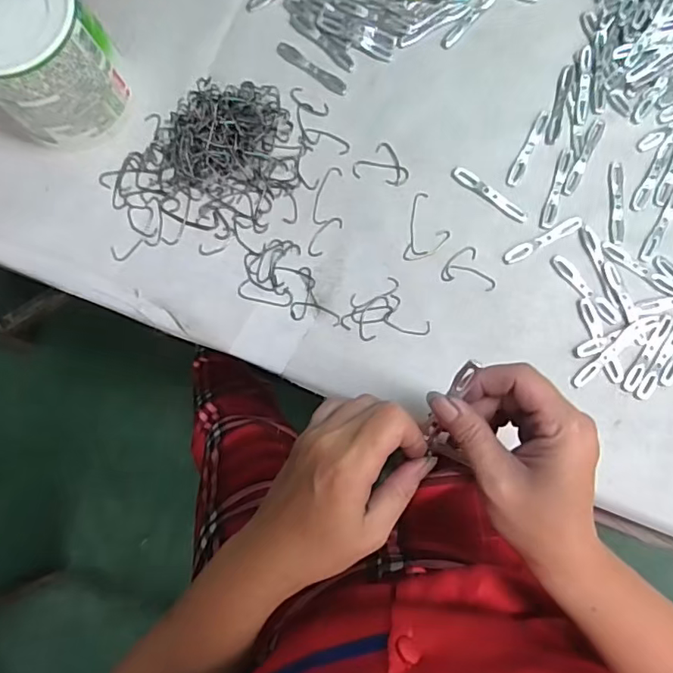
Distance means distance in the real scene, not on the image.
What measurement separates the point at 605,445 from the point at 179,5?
0.503 metres

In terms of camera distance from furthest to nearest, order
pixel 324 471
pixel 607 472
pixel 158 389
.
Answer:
pixel 158 389 → pixel 607 472 → pixel 324 471

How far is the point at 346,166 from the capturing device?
433 mm

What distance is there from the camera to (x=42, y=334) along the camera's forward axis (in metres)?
1.170

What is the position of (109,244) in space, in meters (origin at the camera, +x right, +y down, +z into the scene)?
(-0.178, -0.071, 0.436)

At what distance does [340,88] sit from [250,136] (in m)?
0.087

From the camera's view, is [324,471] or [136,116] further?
[136,116]

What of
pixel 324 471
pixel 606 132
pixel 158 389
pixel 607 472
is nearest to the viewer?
pixel 324 471

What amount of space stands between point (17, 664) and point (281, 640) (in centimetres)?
121.2

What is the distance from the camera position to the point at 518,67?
443 millimetres

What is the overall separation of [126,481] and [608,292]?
1.091m

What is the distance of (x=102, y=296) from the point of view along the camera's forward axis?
0.430 meters

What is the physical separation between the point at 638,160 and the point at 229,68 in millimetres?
346

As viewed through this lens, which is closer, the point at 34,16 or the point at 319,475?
the point at 319,475

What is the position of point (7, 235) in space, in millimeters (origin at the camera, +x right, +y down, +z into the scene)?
(-263, -79, 451)

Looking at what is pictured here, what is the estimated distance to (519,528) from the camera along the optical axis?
247 mm

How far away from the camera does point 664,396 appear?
37.5cm

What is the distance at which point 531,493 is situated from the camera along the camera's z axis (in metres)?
0.245

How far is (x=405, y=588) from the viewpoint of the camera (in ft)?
0.979

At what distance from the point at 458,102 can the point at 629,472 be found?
0.323 m

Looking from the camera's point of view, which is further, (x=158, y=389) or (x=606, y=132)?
(x=158, y=389)

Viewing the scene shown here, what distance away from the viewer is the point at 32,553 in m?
1.139

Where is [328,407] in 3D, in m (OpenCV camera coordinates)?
(-0.004, 0.046, 0.331)
